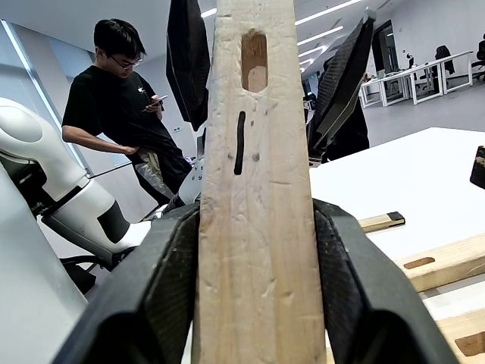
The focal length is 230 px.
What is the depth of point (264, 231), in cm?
7.5
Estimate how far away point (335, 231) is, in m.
0.067
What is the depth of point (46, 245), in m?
0.210
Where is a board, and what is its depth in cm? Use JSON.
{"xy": [458, 261], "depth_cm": 22.9}
